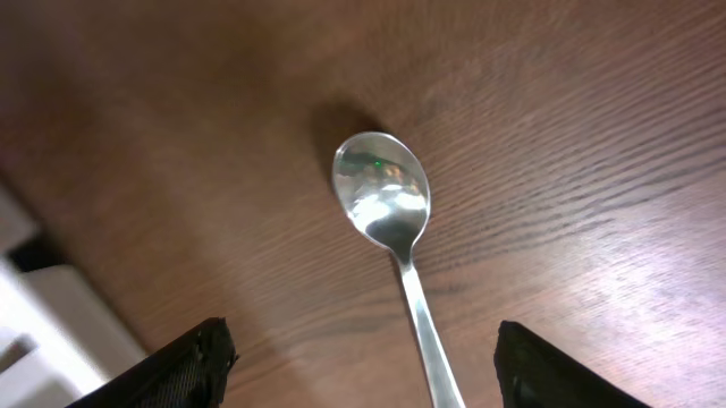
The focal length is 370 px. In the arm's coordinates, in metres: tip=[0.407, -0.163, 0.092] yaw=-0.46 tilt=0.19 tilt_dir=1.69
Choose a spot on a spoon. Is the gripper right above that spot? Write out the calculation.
Spoon: pixel (379, 176)
Spot straight below the gripper: (379, 226)
Error right in the image ≈ 0.000 m
Error up in the image ≈ 0.025 m
Image right, in the arm's axes = (cos(yaw), sin(yaw)) = (cos(-0.46), sin(-0.46)) = (0.896, -0.444)
Image up, in the arm's axes = (-sin(yaw), cos(yaw)) = (0.444, 0.896)
Move = error right × image right + error up × image up = 0.000 × (0.896, -0.444) + 0.025 × (0.444, 0.896) = (0.011, 0.022) m
Goal = tip + move = (0.407, -0.163) + (0.011, 0.022) = (0.418, -0.141) m
Distance to move = √(0.011² + 0.022²) = 0.025 m
Lined up (within 0.02 m)? 0.025 ≥ 0.02, so no
